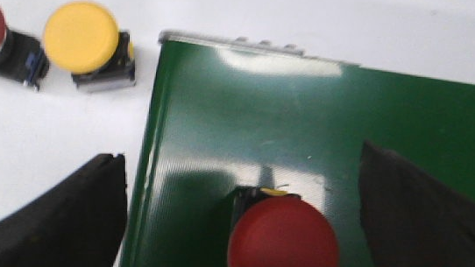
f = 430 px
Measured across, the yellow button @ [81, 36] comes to 3.7 centimeters.
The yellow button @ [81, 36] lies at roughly 22.5 centimeters from the camera.
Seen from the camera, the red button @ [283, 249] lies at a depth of 14.4 centimeters.
